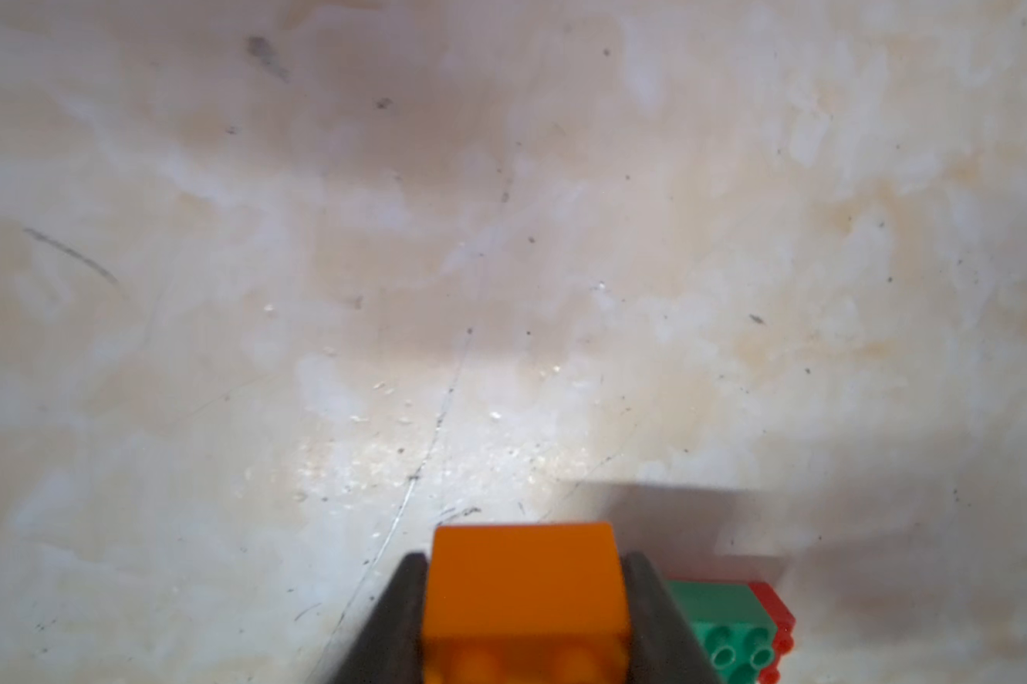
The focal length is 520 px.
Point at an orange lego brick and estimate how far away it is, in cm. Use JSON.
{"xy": [526, 630], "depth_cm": 7.7}
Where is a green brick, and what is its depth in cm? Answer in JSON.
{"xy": [727, 617], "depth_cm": 18.5}
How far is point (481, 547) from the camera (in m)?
0.088
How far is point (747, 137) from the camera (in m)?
0.176
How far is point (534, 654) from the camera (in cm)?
7.7
